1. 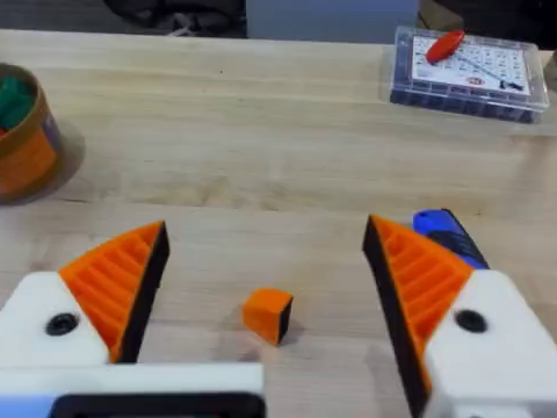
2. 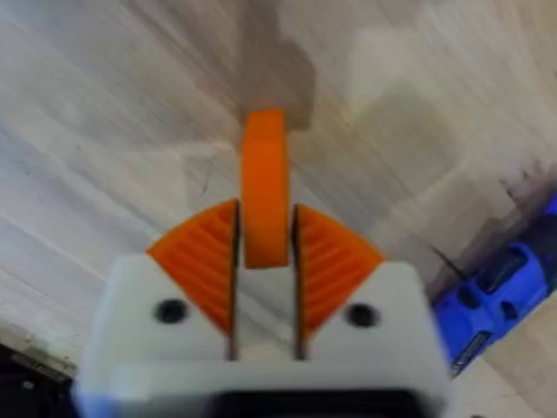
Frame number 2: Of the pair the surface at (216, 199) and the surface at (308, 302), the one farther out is the surface at (216, 199).
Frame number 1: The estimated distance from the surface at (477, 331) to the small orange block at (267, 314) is 23 centimeters.
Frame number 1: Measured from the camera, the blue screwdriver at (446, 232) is 43 centimeters away.
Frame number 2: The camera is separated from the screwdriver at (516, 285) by 29 centimeters.
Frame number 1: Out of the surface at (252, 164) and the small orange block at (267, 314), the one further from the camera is the surface at (252, 164).
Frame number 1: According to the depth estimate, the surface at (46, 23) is 187 centimeters from the camera.
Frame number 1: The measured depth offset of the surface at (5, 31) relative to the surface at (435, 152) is 11 centimeters.
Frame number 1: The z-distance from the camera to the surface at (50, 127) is 45 centimeters.
